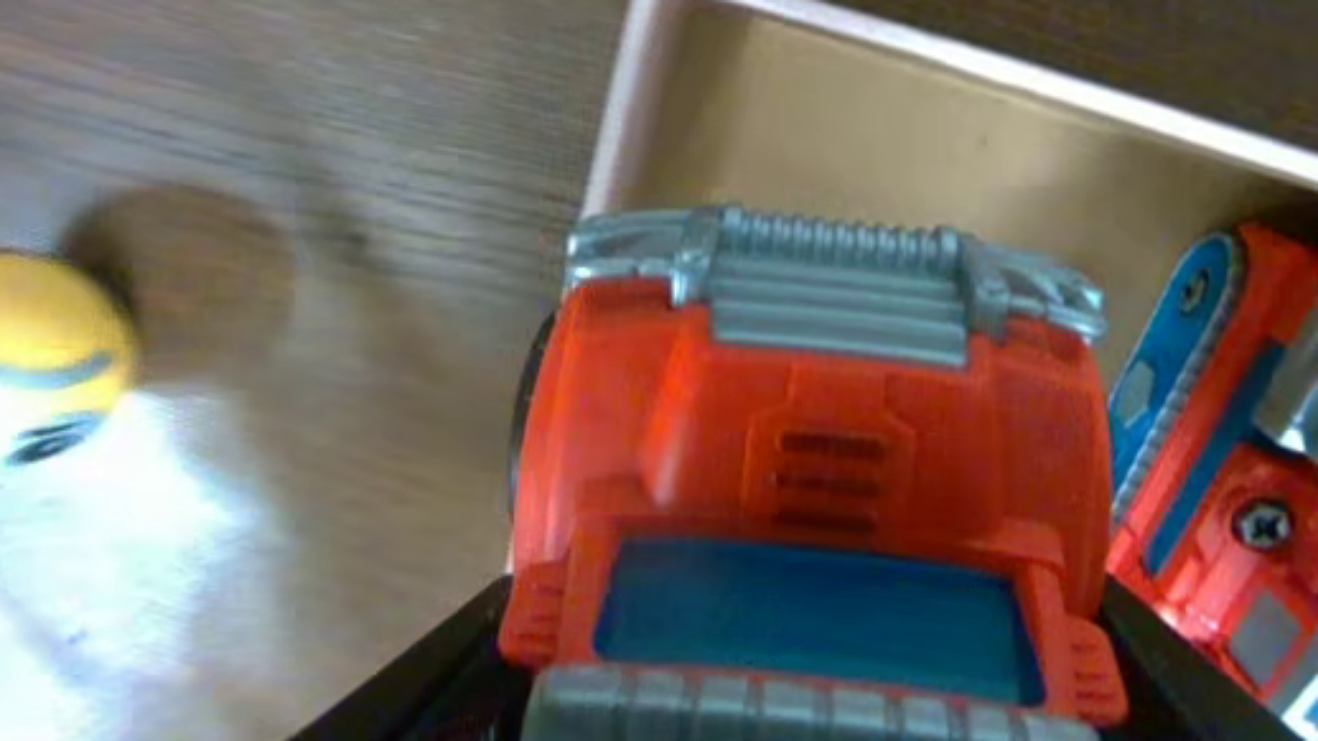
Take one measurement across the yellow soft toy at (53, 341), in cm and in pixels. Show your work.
Actual span ≈ 5.1 cm
Edge pixels: (53, 261), (53, 454)
Apparent span = 454 − 261 = 193 px
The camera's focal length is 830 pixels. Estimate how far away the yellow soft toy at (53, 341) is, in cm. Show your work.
Distance = focal length × actual span ÷ apparent span = 830 × 5.1 ÷ 193 = 21.9 cm
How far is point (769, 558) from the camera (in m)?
0.074
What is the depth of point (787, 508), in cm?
7.6
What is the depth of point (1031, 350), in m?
0.081
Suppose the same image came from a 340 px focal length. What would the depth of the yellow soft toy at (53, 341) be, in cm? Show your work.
Distance = focal length × actual span ÷ apparent span = 340 × 5.1 ÷ 193 = 9.0 cm
